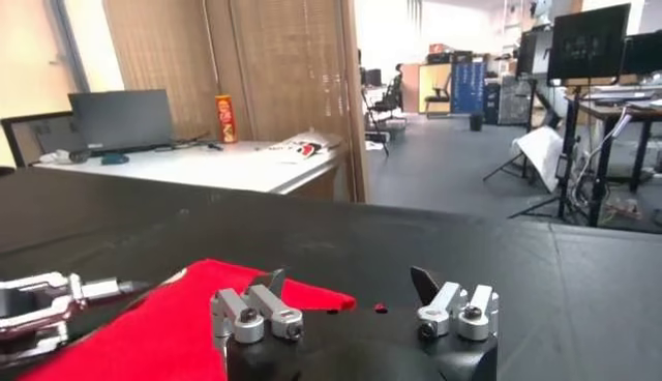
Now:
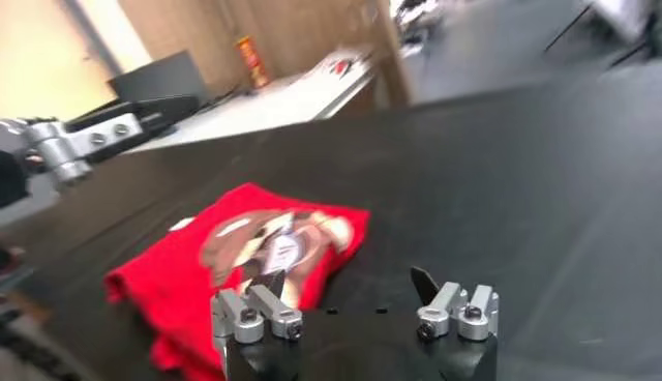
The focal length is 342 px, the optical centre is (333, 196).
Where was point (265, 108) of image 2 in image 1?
[226, 166]
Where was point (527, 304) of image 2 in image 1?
out of view
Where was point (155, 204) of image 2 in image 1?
[78, 238]
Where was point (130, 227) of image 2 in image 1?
[38, 258]
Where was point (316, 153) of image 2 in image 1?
[268, 227]
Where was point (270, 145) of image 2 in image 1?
[223, 205]
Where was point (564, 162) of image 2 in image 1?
hidden
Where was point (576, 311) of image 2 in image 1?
out of view
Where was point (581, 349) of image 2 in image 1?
out of view
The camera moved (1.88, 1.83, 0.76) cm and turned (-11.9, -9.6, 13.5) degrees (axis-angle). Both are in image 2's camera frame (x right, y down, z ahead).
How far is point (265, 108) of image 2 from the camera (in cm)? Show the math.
Same point in image 1: (226, 166)
Lens distortion: small
Without the rotation = (226, 166) rotated by (11.9, 9.6, -13.5) degrees = (271, 115)
Shift in y = 115 - 108 = 7 px, too small to triangulate
Depth by eye: about 116.2 cm
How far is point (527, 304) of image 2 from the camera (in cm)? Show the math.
Same point in image 1: out of view, so can't triangulate
Depth by eye: about 24.6 cm
